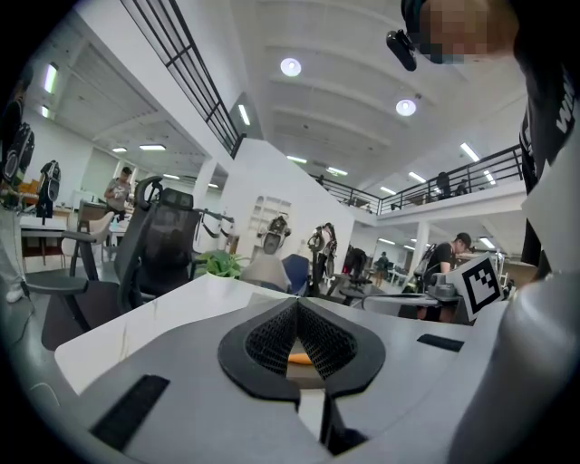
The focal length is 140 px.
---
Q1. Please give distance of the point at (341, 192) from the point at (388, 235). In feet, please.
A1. 11.1 feet

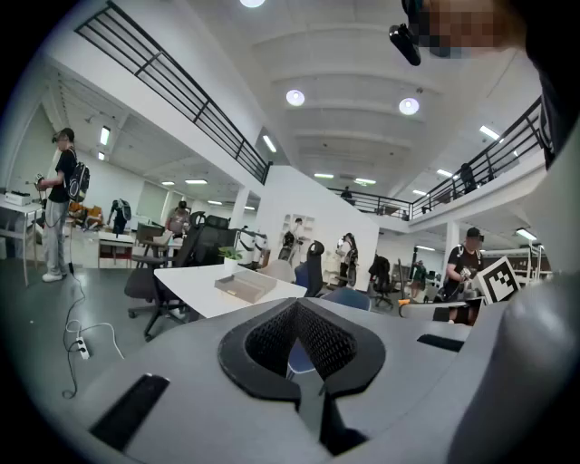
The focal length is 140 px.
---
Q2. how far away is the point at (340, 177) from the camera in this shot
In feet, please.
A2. 25.2 feet

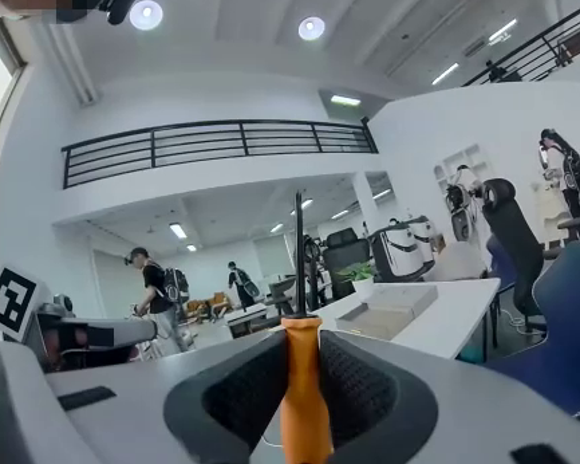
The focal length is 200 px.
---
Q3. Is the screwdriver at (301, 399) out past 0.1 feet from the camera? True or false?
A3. true

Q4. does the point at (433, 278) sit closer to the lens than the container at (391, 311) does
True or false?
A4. false

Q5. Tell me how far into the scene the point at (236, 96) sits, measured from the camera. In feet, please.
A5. 11.5 feet

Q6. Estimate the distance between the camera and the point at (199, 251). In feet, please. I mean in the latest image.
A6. 21.5 feet

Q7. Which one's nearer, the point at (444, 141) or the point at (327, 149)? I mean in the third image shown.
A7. the point at (444, 141)

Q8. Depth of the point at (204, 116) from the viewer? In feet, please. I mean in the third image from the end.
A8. 7.0 feet

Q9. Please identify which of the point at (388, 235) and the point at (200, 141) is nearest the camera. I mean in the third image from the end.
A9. the point at (200, 141)

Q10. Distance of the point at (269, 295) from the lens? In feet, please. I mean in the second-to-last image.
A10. 2.3 feet

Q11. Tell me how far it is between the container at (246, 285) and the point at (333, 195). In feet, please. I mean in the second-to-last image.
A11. 12.8 feet

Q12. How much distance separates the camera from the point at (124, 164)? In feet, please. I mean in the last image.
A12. 8.6 feet

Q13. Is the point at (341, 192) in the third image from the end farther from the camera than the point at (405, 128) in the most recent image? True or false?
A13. true

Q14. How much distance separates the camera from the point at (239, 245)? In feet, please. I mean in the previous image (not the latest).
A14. 10.5 feet

